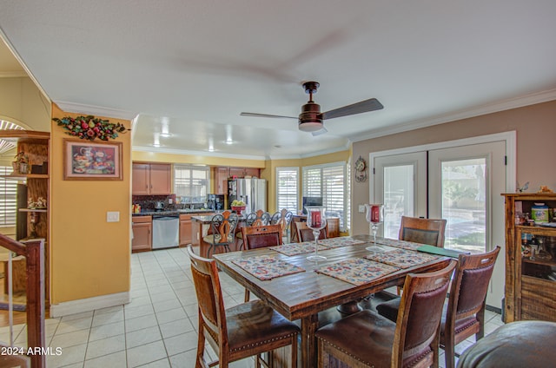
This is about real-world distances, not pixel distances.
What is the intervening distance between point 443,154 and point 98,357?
14.2ft

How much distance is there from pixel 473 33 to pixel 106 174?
148 inches

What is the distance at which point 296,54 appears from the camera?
6.14 ft

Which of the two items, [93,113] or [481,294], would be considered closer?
[481,294]

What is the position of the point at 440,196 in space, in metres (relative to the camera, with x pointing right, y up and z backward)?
(2.16, -0.17, -3.42)

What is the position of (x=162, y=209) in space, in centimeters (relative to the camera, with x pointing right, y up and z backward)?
(-302, -67, -671)

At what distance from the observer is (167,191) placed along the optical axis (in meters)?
6.63

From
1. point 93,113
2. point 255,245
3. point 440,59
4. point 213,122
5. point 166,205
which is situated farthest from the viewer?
point 166,205

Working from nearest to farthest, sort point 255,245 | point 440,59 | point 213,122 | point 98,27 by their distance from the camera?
point 98,27, point 440,59, point 255,245, point 213,122

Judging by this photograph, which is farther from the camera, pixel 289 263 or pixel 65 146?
pixel 65 146

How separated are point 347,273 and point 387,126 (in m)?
2.94

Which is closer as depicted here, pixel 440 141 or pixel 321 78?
pixel 321 78

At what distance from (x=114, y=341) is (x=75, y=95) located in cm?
247

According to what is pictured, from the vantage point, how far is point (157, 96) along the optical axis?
2.71 m

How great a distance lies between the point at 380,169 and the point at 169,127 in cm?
354

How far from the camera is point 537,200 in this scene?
255cm

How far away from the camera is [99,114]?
3121 millimetres

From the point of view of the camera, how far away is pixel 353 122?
372 cm

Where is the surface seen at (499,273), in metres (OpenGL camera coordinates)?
(2.52, -1.02, -2.94)

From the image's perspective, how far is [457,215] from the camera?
10.7ft

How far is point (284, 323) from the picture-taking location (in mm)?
1615

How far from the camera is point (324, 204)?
260 inches

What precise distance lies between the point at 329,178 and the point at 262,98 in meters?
4.04
